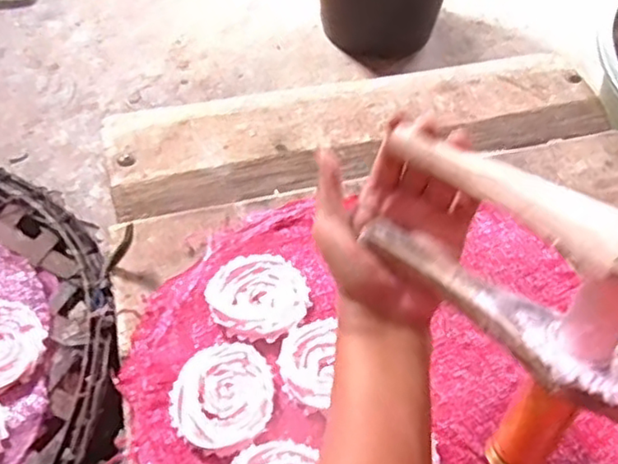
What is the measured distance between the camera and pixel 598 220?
1.080 ft

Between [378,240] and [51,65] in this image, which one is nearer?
[378,240]

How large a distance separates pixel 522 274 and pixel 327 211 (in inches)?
7.86

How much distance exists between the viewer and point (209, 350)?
494mm

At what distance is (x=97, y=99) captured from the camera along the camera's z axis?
45.25 inches

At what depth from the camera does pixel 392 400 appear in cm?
36.9

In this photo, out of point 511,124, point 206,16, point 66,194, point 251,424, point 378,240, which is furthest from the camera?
point 206,16

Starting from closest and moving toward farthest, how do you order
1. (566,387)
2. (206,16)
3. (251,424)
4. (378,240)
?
1. (566,387)
2. (378,240)
3. (251,424)
4. (206,16)

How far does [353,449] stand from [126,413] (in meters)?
0.20

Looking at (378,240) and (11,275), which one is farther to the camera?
(11,275)

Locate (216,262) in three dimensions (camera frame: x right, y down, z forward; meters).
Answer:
(-0.075, 0.024, 0.546)

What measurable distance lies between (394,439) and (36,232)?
0.42 metres

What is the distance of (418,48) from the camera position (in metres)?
1.21

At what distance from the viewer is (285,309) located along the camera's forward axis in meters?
0.52

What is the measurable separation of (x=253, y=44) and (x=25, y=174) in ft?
1.51

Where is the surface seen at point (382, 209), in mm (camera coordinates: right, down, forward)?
(49, -15, 433)

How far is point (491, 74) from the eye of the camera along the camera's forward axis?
2.292 feet

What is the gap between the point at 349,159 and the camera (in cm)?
63.5

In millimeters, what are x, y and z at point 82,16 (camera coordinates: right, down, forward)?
(-442, -424, 1315)

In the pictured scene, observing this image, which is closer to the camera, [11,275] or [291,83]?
[11,275]

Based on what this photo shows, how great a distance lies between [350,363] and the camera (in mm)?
389

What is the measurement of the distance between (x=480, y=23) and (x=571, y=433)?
1.03m

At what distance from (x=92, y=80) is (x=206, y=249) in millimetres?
752
